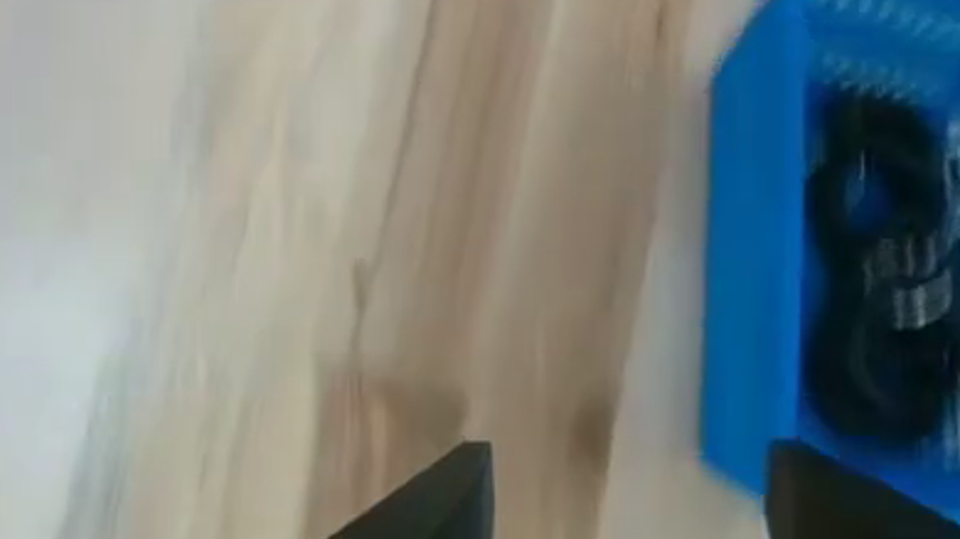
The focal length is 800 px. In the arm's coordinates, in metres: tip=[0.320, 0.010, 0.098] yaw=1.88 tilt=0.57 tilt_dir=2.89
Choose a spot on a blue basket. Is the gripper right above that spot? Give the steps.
Blue basket: at (884, 20)
Spot straight below the gripper: (473, 455)
Error right in the picture ≈ 0.113 m
Error up in the picture ≈ 0.126 m
Picture right, in the arm's axes = (cos(yaw), sin(yaw)) = (cos(1.88), sin(1.88)) = (-0.304, 0.953)
Picture up, in the arm's axes = (-sin(yaw), cos(yaw)) = (-0.953, -0.304)
Move = error right · picture right + error up · picture up = 0.113 · (-0.304, 0.953) + 0.126 · (-0.953, -0.304) = (-0.154, 0.069) m
New position = tip + move = (0.320, 0.010) + (-0.154, 0.069) = (0.166, 0.079) m
Length of the move = √((-0.154)² + 0.069²) = 0.169 m
Lined up (within 0.02 m)? 0.169 ≥ 0.02, so no
